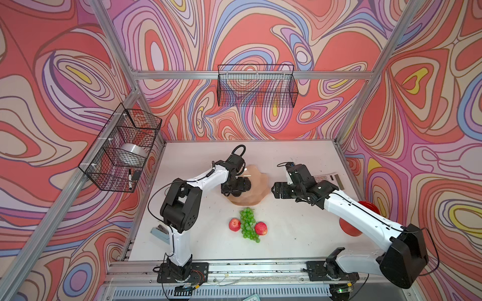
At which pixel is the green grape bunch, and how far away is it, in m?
(247, 218), 0.845 m
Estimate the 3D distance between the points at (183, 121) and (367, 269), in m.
1.108
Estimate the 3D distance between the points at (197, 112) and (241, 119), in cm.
27.2
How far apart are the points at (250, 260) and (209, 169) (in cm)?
45.9
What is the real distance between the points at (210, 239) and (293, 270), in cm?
37.9
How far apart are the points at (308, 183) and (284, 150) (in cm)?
59.1
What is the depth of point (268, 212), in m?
0.925
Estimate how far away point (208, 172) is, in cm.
62.7
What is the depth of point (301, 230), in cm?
86.8
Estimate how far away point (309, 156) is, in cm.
116.5
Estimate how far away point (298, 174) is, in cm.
63.1
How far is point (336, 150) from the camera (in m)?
1.223
